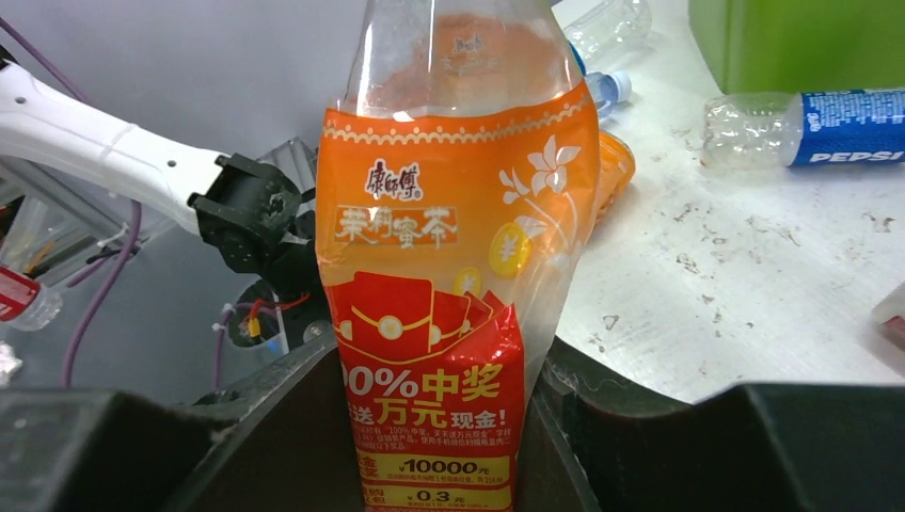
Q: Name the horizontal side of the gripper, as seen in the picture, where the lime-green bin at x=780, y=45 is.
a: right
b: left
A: a
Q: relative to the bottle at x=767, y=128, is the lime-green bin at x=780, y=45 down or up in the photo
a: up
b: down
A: a
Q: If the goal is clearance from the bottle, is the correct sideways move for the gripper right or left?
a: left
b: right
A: a
